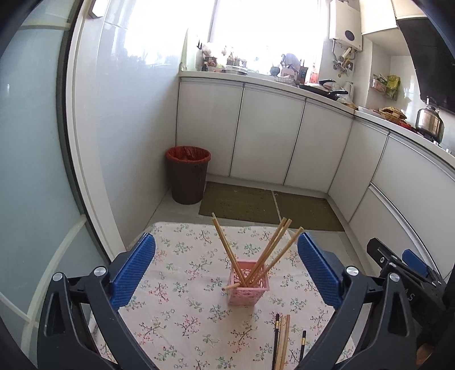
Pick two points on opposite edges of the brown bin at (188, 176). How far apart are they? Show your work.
Actual size ≈ 37.2 cm
Opposite edges: (179, 203), (189, 146)
Apparent size = √((189 - 179)² + (203 - 146)²) = 58 px
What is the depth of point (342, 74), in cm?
118.9
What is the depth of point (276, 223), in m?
1.017
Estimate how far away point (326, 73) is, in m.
1.229
